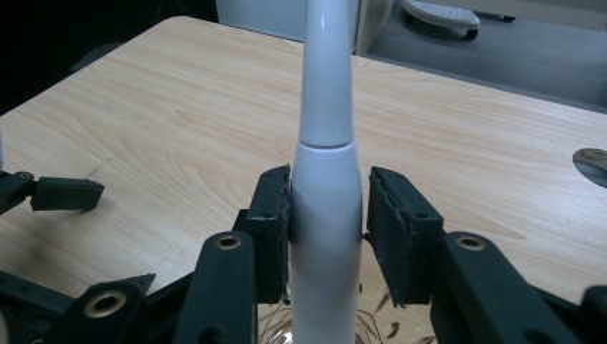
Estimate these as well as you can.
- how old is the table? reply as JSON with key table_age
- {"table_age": "can't tell from the photo"}
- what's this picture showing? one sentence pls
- A black two-fingered gripper is around an upright, slim white plastic object over a light wood-grain table.
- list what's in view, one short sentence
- There's a slim white object, black gripper fingers, a wood-grain table, part of another black jaw at the left, and a grey floor behind.
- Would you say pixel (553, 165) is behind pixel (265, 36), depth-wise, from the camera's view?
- no
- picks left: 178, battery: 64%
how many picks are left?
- 178 picks
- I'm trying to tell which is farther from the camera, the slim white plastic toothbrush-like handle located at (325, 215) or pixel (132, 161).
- pixel (132, 161)
